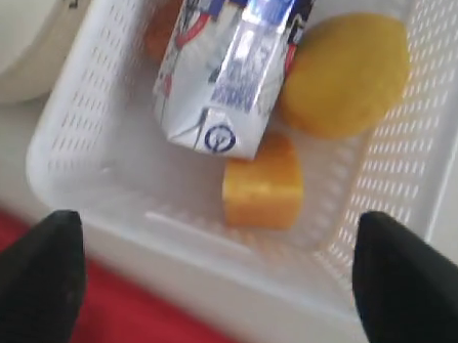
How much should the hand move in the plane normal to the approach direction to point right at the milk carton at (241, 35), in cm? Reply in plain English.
Aligning the claw with the milk carton at (241, 35) in the tool frame takes 0.9 cm to the right and 2.9 cm up.
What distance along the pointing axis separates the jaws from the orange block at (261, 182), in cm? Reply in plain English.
Looking down the gripper's axis, the fingertips are behind the orange block at (261, 182) by 8.7 cm.
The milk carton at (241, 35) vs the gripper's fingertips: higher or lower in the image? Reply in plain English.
In the image, the milk carton at (241, 35) appears higher than the gripper's fingertips.
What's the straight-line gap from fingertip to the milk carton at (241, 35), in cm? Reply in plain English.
The distance from the fingertips to the milk carton at (241, 35) is 10.8 cm.
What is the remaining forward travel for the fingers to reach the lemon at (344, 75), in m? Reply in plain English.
The gripper's remaining advance to be level with the lemon at (344, 75) is 0.113 m.
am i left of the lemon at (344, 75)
yes
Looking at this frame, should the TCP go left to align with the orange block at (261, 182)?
no
